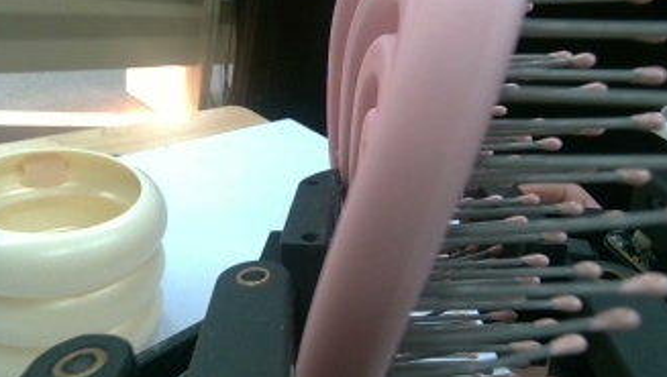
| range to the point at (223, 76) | 1910 millimetres |
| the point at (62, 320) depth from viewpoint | 214 millimetres |
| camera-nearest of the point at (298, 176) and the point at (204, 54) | the point at (298, 176) |
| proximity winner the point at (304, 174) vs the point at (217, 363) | the point at (217, 363) |
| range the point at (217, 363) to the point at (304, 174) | 441 millimetres |
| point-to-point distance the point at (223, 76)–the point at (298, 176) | 1552 millimetres |
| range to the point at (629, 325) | 60 millimetres |
